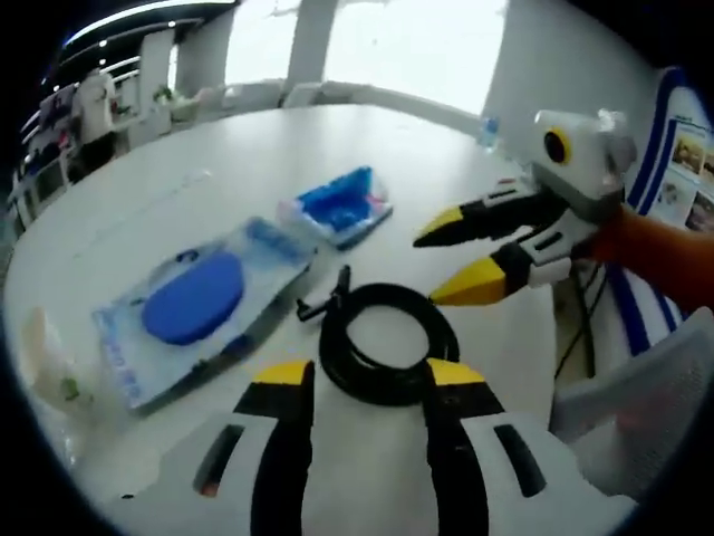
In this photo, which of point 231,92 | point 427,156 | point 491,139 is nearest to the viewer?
point 427,156

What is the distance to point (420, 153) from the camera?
24.20 inches

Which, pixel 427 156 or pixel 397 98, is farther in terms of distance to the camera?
pixel 397 98

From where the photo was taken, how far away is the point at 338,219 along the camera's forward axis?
0.250 metres

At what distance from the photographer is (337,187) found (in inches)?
10.55

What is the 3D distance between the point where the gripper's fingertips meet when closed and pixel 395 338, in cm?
6.0

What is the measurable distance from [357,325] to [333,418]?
0.249 ft

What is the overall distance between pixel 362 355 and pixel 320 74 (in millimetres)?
2936

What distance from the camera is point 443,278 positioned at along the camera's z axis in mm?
240

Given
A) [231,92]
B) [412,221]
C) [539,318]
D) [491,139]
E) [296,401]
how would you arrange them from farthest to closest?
[231,92] → [491,139] → [412,221] → [539,318] → [296,401]

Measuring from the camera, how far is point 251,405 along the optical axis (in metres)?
0.069

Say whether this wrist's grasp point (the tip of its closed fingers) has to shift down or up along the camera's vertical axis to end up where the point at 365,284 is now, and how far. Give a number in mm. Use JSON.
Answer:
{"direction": "up", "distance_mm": 31}

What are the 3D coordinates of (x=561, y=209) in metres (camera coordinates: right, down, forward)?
(0.150, -0.040, 0.133)

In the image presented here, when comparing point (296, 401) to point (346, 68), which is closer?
point (296, 401)

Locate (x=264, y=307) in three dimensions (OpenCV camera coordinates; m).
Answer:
(-0.073, 0.033, 0.157)

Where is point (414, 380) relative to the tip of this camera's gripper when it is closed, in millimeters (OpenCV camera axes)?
(35, 30, 21)

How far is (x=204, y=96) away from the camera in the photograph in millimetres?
1530

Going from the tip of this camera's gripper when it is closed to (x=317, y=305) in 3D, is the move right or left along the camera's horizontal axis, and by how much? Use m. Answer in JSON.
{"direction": "left", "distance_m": 0.034}

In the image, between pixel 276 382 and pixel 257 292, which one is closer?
pixel 276 382

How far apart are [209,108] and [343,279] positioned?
2.662m

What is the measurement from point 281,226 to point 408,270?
0.150 metres

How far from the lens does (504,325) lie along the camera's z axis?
0.205 metres

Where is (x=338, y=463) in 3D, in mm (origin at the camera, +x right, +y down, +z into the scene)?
(-17, 121, 103)

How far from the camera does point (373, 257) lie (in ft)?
0.806

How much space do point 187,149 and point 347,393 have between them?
667 mm

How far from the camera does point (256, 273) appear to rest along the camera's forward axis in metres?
0.189

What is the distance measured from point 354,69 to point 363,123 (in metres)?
1.839
